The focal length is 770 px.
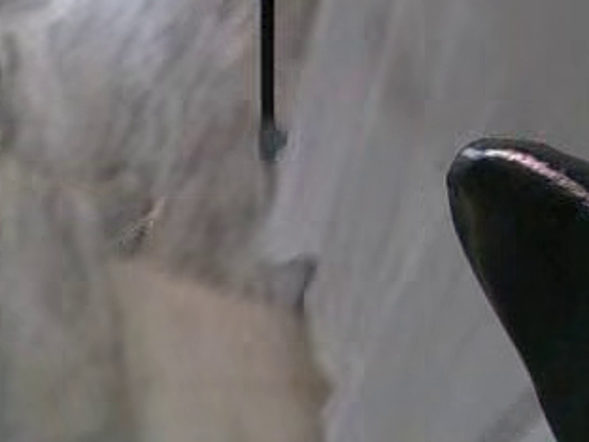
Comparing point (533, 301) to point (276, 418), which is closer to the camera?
point (533, 301)

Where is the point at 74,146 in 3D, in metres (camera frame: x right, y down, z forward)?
(-0.298, -0.100, 1.025)

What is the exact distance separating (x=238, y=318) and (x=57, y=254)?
0.236 m

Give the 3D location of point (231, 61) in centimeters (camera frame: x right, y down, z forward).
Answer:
(-9.3, -23.7, 113.1)

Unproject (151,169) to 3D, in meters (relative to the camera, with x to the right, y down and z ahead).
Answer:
(-0.188, -0.068, 1.012)

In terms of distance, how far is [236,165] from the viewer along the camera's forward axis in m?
1.025

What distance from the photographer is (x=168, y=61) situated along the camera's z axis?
112.5 cm

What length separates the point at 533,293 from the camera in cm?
9.4

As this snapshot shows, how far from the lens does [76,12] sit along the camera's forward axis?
117.6cm

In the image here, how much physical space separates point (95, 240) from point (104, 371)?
0.544 feet

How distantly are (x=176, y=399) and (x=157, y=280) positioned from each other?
14.2 cm

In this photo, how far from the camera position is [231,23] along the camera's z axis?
3.859 feet

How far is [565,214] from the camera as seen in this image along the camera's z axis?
0.282 feet

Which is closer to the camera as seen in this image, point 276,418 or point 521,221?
point 521,221

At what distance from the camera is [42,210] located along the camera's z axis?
96.6 centimetres

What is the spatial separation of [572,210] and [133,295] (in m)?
0.863

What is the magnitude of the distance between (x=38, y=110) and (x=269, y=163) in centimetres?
33.9

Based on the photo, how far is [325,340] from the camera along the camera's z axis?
0.836m

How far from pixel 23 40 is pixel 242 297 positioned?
0.551m

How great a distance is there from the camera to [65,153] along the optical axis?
3.339ft
